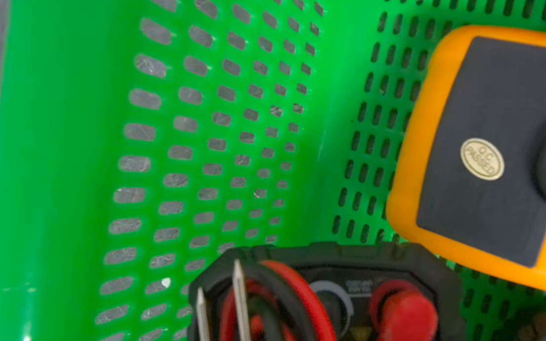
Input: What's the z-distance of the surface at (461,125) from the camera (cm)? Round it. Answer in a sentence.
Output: Measured from the camera, the surface at (461,125) is 9cm away.
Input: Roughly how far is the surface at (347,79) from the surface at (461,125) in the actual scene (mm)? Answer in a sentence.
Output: The surface at (461,125) lies at a distance from the surface at (347,79) of about 59mm.
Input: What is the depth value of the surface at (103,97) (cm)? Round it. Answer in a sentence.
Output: The camera sees the surface at (103,97) at a depth of 8cm.
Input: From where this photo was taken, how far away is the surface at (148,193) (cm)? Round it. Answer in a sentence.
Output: The camera sees the surface at (148,193) at a depth of 9cm.
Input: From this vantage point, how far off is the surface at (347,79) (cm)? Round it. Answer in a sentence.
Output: The camera is separated from the surface at (347,79) by 14cm.
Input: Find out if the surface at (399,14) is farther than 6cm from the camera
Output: yes
